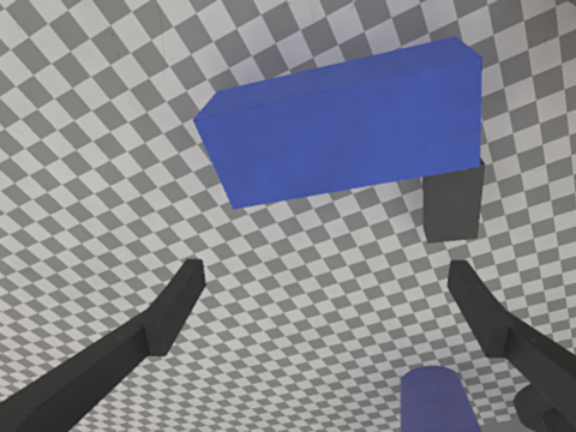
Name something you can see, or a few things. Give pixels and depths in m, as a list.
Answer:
- block (453,204): 0.235 m
- box (347,124): 0.181 m

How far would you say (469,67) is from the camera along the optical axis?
15.8 cm

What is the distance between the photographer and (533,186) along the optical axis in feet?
0.785

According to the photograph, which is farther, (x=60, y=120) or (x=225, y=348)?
(x=225, y=348)

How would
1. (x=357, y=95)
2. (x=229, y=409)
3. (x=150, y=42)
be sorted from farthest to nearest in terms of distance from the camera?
(x=229, y=409) > (x=150, y=42) > (x=357, y=95)

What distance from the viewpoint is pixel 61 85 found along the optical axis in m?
0.240

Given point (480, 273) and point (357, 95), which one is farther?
point (480, 273)

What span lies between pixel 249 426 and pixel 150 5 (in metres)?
0.478

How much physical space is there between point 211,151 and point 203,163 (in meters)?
0.064

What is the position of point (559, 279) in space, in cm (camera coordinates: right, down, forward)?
(22.5, 5.2, 28.4)

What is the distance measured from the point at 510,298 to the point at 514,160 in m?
0.138

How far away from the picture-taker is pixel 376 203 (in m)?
0.263

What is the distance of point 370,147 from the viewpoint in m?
0.186

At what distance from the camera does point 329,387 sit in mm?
413

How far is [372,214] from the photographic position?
26.9cm

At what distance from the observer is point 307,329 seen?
0.356 m

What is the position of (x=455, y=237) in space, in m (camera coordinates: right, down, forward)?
(0.118, 0.015, 0.250)

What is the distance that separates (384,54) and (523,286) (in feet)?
0.750
